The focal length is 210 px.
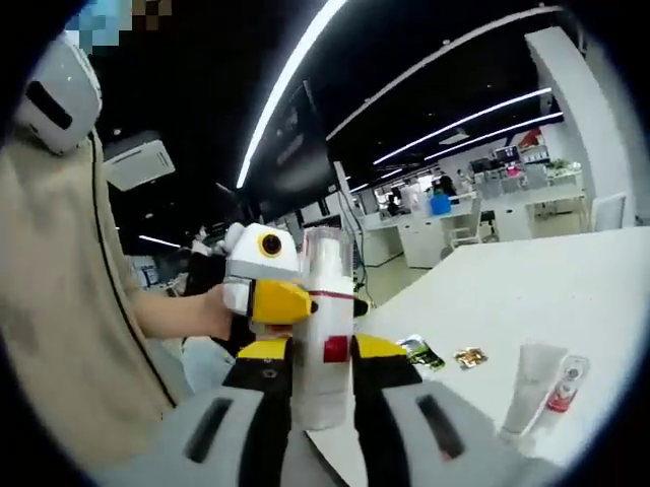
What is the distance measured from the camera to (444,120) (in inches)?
134.79

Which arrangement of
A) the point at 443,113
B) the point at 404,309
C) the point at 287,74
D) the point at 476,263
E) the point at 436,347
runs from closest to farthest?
the point at 436,347
the point at 404,309
the point at 476,263
the point at 287,74
the point at 443,113

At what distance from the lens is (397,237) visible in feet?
12.78

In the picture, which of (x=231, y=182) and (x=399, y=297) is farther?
(x=231, y=182)

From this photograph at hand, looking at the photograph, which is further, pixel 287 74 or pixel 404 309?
pixel 287 74

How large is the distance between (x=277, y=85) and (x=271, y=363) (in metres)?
2.16

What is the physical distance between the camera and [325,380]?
88 millimetres

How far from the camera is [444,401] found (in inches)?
1.77

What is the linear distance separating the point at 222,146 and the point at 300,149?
2796 mm

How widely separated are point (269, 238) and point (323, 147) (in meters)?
0.39

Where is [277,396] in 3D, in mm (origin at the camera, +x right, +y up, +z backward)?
(-16, -54, -59)

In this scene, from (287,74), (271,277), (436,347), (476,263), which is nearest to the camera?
(271,277)

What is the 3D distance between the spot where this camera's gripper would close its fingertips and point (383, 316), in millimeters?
623

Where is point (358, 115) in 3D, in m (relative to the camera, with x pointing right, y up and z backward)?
(0.573, 2.113, -3.068)

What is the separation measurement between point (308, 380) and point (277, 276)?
0.15m

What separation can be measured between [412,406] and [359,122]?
4.03m

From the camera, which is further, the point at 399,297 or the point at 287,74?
the point at 287,74

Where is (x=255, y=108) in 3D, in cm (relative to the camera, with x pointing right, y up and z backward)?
(-83.5, 164.7, -214.9)

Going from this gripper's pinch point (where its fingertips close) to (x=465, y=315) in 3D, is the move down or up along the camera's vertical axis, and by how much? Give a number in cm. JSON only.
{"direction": "down", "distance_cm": 15.2}

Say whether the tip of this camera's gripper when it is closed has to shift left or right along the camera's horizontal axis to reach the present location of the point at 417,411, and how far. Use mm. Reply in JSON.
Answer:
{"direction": "right", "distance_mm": 17}

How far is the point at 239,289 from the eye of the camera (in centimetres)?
14.5

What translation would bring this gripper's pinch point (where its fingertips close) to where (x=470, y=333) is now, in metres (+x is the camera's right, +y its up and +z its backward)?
(0.355, -0.172, -0.274)

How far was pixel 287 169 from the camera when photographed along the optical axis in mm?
707

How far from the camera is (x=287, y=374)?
7.6cm

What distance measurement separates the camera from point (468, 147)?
13.906 ft

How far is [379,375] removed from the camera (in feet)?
0.23

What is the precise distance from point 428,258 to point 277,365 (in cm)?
302.2
